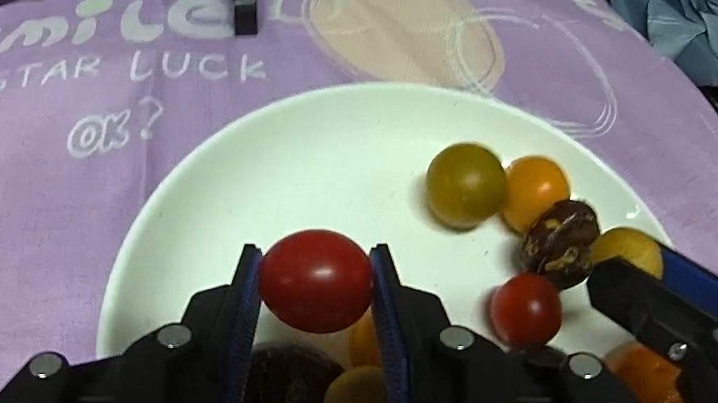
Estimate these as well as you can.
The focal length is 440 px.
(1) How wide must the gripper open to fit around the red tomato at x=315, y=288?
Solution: 3.0 cm
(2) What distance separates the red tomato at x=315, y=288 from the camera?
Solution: Around 10.4 cm.
